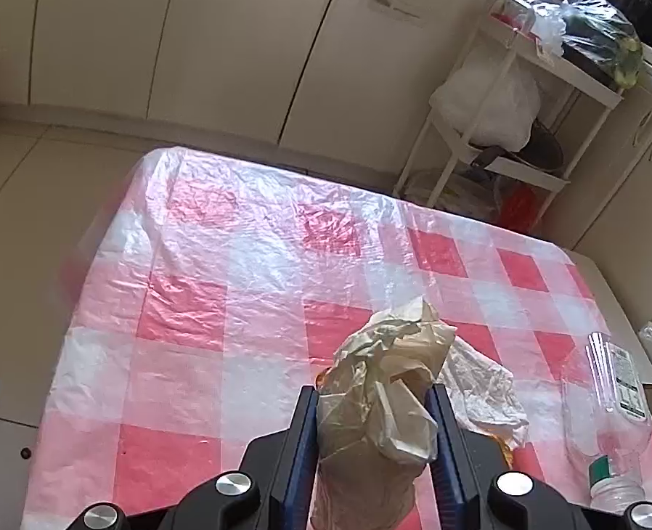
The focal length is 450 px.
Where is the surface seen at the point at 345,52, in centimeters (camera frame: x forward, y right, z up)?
(99.7, 3.7, 51.4)

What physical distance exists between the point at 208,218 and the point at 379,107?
0.873 metres

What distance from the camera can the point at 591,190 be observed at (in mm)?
996

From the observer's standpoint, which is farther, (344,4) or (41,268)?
(344,4)

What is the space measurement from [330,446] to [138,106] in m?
1.163

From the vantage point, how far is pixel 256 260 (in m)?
0.327

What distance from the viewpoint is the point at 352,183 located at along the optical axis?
125.4 cm

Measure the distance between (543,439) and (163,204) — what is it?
34.2cm

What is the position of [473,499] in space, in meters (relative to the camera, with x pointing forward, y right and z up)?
(0.068, 0.025, -0.042)

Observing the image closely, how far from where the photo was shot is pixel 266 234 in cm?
35.2

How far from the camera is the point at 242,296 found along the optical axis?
297 millimetres

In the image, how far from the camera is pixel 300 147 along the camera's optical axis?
1.176 metres

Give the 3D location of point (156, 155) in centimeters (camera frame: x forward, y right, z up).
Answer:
(37.8, -15.5, 10.0)

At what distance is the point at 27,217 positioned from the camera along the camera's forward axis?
817mm

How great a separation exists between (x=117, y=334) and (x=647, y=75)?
1.193m

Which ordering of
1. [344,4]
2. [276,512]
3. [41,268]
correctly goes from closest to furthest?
[276,512]
[41,268]
[344,4]

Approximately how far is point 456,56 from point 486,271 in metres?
0.802

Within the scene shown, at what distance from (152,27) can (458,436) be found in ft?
3.653

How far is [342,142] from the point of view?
117.0cm

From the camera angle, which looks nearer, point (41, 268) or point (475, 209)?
point (41, 268)

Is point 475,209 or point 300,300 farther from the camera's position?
point 475,209

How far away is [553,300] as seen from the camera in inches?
16.71

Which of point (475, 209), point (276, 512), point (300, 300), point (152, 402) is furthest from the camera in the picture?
point (475, 209)
